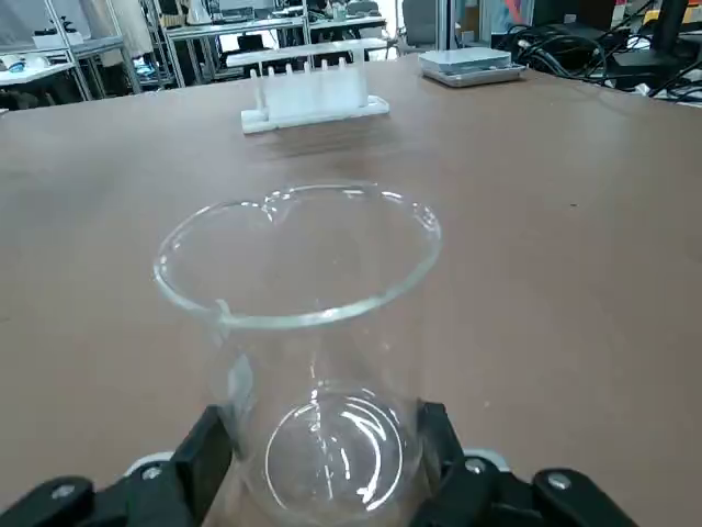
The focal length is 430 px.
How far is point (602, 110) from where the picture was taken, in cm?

54.9 cm.

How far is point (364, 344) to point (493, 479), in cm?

12.0 cm.

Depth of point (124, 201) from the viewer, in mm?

425 mm.

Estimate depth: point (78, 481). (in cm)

9.9 cm.

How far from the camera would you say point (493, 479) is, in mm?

97 mm.

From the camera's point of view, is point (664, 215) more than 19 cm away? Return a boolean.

True

